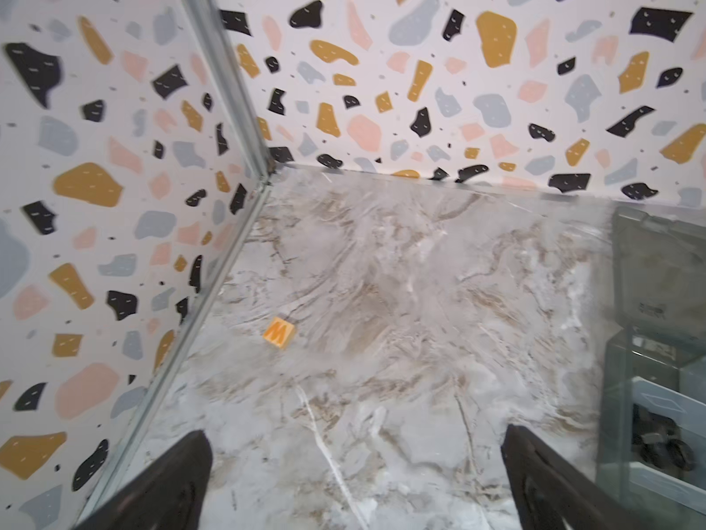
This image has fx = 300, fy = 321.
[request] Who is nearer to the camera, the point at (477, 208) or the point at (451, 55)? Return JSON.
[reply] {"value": "point at (451, 55)"}
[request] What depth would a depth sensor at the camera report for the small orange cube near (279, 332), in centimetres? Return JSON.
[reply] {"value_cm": 36.7}
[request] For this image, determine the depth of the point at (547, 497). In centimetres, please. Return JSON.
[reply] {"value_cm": 6.9}
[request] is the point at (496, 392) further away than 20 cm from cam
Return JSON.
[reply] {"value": true}
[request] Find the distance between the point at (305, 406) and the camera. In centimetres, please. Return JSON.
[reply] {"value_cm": 33.1}
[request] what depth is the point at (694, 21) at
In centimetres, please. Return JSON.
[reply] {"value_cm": 31.4}
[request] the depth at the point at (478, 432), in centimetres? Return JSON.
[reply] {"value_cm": 30.1}
